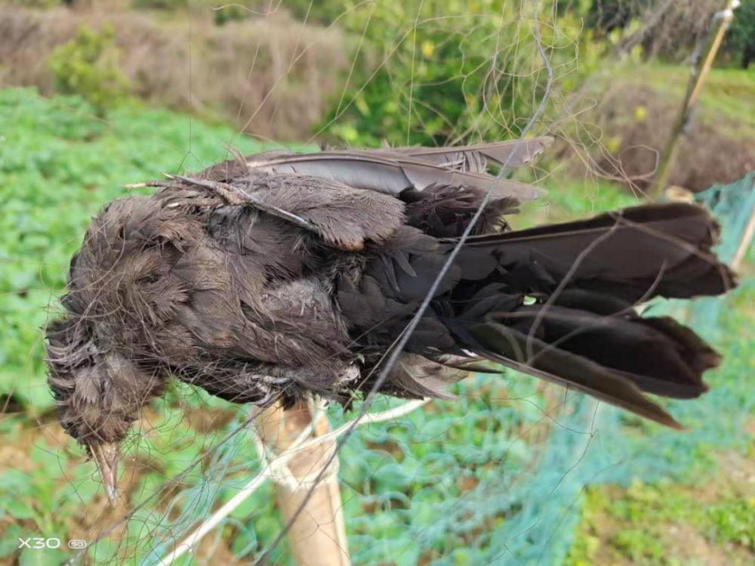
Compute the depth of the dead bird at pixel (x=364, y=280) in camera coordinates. About 29.1 centimeters.
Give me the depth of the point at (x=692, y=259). Close to 21.2 centimeters.
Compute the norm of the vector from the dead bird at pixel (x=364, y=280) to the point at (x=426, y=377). That's roughly 4.6 centimeters.
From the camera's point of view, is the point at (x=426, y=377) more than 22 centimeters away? Yes
